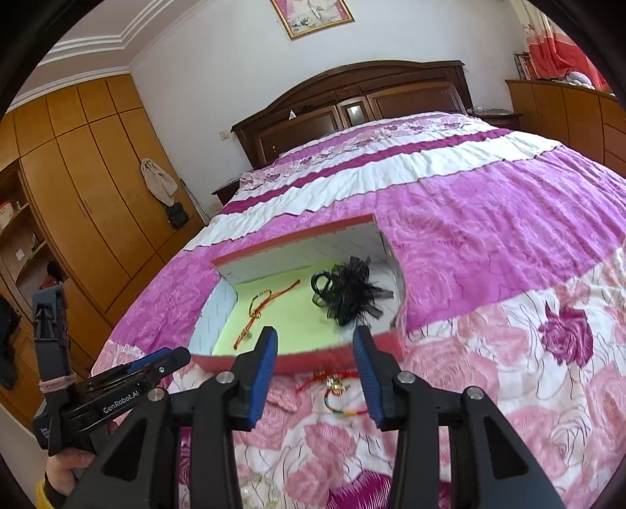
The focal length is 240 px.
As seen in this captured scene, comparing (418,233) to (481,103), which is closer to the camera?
(418,233)

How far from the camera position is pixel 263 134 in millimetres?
1760

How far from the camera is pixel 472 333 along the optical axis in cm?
19.1

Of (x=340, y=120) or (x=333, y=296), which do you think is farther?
(x=340, y=120)

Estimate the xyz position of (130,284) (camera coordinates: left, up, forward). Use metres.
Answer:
(1.510, -0.097, 1.563)

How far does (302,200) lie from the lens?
0.665 meters

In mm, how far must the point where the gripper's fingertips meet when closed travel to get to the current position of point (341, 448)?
121

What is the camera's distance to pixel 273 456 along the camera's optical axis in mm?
178

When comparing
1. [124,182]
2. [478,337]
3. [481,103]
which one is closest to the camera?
[478,337]

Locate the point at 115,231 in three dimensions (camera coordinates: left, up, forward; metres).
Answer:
(1.628, 0.333, 1.450)

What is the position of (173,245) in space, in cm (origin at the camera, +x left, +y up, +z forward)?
(136.1, 26.4, 203.3)

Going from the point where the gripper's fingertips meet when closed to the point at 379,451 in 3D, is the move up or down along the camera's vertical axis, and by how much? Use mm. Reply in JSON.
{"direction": "down", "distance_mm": 108}

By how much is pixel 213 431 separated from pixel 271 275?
337 mm

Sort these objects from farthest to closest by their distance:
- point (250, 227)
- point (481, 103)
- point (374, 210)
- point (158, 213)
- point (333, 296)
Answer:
point (158, 213)
point (481, 103)
point (250, 227)
point (374, 210)
point (333, 296)

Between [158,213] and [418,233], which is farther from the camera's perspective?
[158,213]

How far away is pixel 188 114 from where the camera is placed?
1.713 m

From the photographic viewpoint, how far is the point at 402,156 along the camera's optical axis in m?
0.703

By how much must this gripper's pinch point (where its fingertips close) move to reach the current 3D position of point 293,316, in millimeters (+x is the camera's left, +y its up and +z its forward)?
(29, -23, 195)

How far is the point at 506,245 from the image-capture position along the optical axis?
250mm

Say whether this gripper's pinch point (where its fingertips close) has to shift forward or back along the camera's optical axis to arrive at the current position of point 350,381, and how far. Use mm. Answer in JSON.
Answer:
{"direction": "forward", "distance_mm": 89}

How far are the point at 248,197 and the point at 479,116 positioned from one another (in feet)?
5.772

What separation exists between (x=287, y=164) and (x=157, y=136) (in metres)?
1.755

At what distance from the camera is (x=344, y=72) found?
137.6 cm

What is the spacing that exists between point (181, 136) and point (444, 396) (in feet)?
8.765

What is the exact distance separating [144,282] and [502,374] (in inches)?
88.06

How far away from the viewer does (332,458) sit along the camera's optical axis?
0.521 ft

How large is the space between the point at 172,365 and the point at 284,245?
21.8cm
